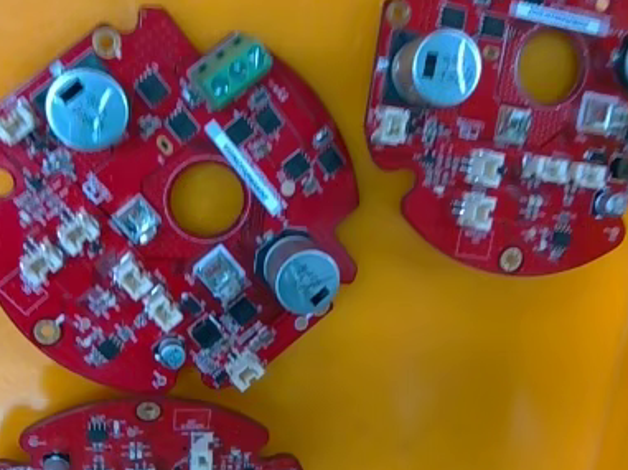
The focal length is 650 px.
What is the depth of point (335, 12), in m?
0.15
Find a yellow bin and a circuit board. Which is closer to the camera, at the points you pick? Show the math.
Yellow bin: pixel (592, 423), depth ≈ 21.8 cm
Circuit board: pixel (88, 246), depth ≈ 15.1 cm
Compare the depths: 15.1 < 21.8
Answer: circuit board
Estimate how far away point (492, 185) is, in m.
0.16
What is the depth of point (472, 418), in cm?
20.7
